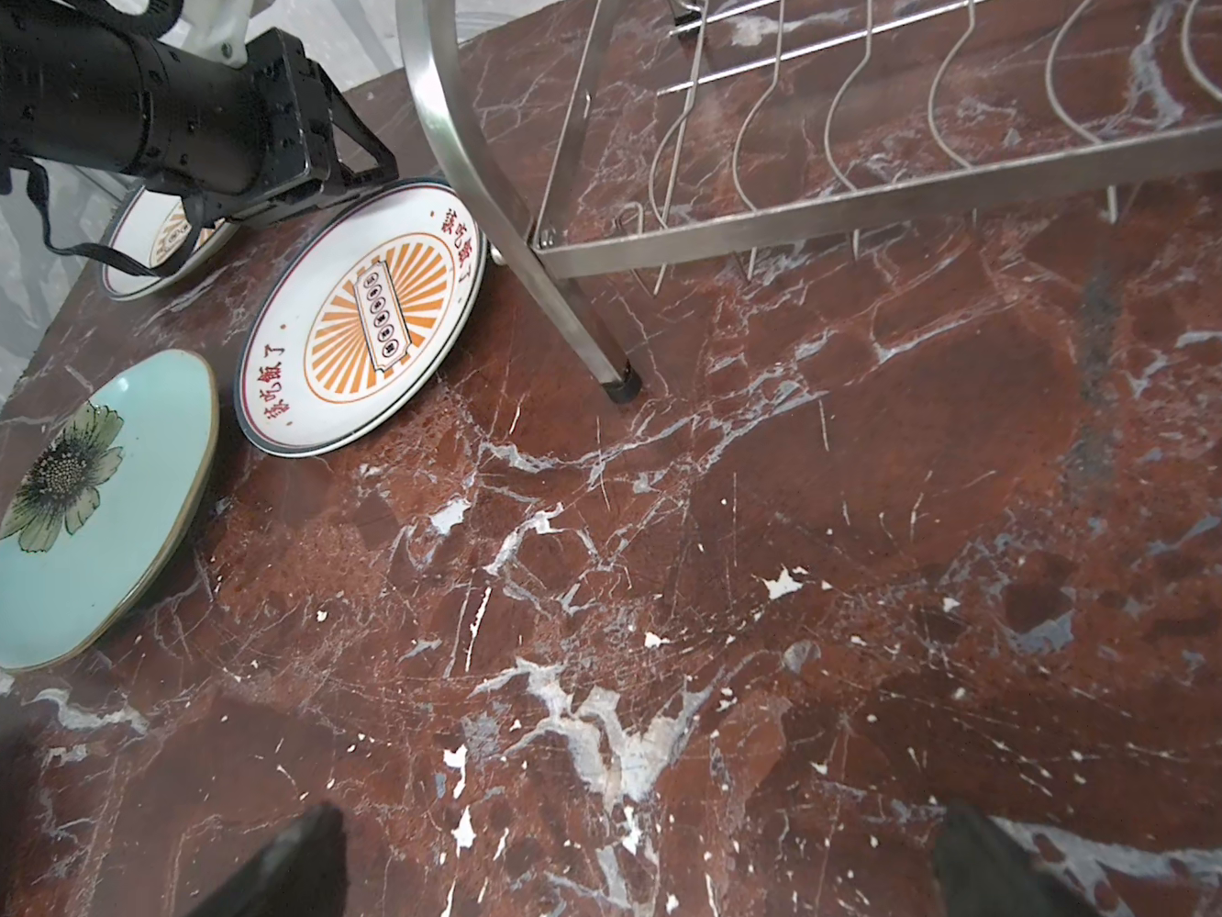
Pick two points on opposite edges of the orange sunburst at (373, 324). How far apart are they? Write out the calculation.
Real size ≈ 11.0 cm
Edge pixels: (323, 398), (434, 238)
Apparent size = √((434 - 323)² + (398 - 238)²) = 195 px
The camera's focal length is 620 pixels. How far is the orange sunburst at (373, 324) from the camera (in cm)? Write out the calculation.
Distance = focal length × real size / apparent size = 620 × 11.0 / 195 = 35.0 cm
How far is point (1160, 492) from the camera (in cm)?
18.3
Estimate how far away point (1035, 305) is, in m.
0.220
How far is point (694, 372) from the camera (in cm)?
26.7
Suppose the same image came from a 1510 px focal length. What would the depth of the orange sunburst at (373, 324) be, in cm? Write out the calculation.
Distance = focal length × real size / apparent size = 1510 × 11.0 / 195 = 85.2 cm
